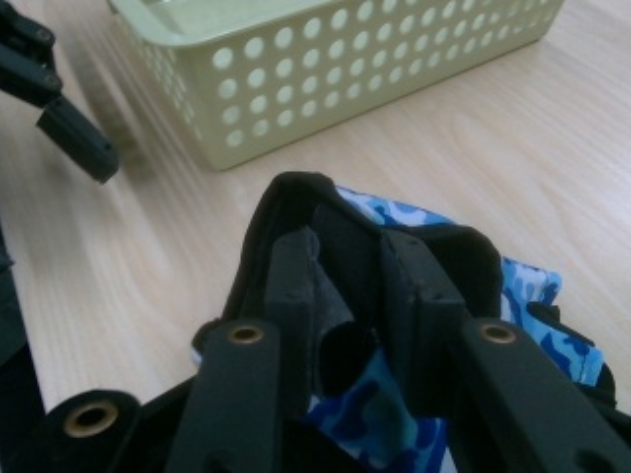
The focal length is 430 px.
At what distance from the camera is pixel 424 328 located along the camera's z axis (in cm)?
7.5

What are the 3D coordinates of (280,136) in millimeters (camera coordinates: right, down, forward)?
(-19, -55, 237)

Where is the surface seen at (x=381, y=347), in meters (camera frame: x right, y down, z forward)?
(0.014, 0.024, 0.093)

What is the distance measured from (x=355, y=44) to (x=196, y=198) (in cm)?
11.3

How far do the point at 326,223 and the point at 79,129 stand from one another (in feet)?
0.499

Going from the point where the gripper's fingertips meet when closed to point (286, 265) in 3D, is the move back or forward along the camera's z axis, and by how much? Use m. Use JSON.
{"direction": "back", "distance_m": 0.027}

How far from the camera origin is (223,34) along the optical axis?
167 millimetres

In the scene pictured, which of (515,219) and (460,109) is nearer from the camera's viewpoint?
(515,219)

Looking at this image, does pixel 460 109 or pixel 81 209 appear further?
pixel 460 109

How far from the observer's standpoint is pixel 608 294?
0.202m

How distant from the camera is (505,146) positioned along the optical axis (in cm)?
25.4

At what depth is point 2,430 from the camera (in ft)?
0.766

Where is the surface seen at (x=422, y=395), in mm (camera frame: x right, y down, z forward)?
(19, 29, 78)

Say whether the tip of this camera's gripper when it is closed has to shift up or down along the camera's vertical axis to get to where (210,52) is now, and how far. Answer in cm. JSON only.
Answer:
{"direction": "up", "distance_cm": 8.1}

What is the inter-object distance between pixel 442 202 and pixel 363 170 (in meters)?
0.046

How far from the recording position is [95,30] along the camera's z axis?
1.016ft

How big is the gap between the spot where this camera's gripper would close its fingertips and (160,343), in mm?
108

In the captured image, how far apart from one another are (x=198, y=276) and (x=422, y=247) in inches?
5.27

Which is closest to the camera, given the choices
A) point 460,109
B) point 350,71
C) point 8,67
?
point 8,67

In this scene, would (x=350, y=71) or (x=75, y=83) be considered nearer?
(x=350, y=71)

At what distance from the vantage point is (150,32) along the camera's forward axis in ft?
0.557

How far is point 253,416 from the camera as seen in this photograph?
5.3cm

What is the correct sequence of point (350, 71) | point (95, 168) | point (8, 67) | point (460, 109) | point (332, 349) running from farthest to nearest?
1. point (460, 109)
2. point (350, 71)
3. point (95, 168)
4. point (8, 67)
5. point (332, 349)

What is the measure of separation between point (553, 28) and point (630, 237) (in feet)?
0.623

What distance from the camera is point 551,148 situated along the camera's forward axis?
254 mm

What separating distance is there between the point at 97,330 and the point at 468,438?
0.548 ft

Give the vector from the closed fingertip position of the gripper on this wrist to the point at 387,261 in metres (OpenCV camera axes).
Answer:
(0.010, -0.001, -0.019)
